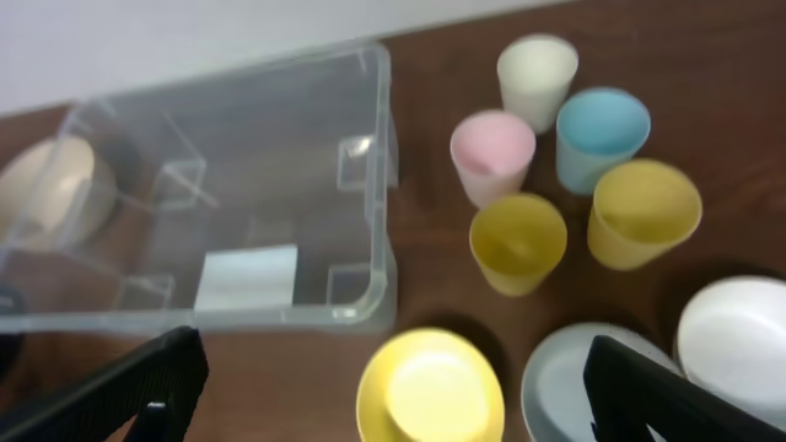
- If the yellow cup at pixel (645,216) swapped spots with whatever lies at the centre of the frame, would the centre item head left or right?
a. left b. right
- b
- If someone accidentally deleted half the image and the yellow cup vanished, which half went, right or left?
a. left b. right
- b
